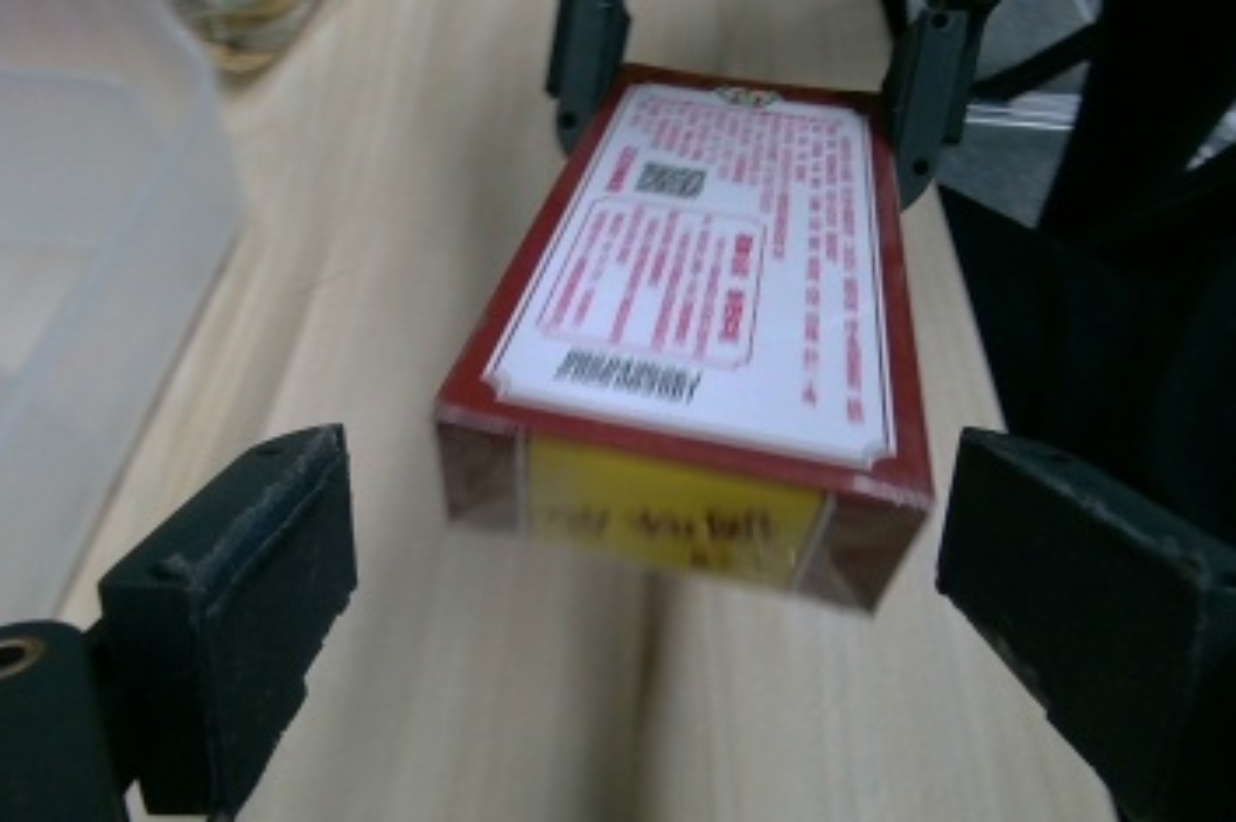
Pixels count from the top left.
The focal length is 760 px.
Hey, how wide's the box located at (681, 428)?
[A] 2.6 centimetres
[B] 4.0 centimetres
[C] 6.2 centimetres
C
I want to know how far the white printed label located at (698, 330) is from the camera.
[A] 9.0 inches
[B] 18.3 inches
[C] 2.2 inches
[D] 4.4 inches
D
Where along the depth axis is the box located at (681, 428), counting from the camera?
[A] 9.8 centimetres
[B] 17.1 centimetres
A
